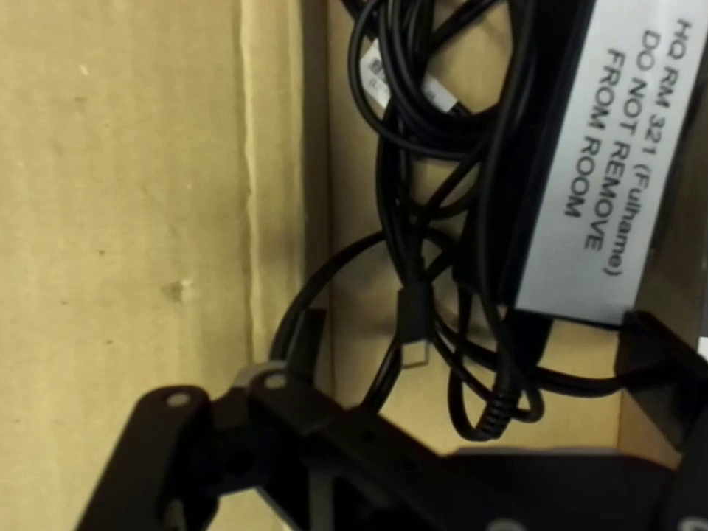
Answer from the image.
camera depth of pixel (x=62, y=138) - 13 cm
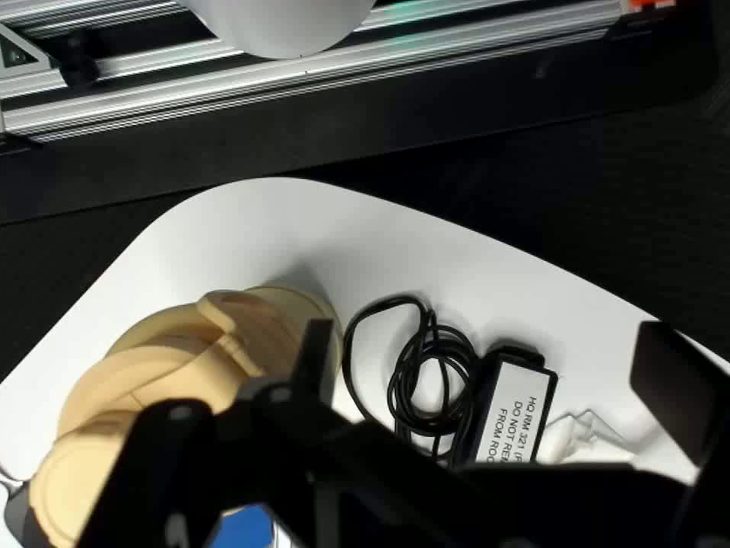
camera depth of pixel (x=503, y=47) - 43 cm
